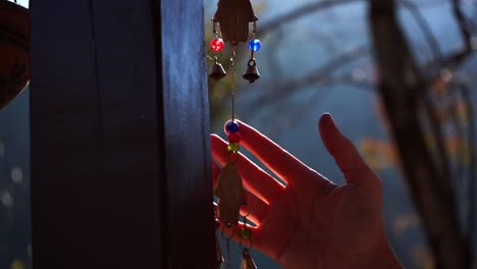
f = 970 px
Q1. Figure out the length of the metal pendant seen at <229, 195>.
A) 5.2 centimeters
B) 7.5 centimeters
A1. A

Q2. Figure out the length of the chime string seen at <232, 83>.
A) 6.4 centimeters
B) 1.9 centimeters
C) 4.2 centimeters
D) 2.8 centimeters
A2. A

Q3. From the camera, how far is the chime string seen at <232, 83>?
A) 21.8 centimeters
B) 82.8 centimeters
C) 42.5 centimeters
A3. B

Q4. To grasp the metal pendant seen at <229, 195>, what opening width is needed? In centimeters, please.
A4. 2.3 centimeters

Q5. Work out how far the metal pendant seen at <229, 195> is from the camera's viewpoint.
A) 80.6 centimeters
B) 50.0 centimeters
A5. A

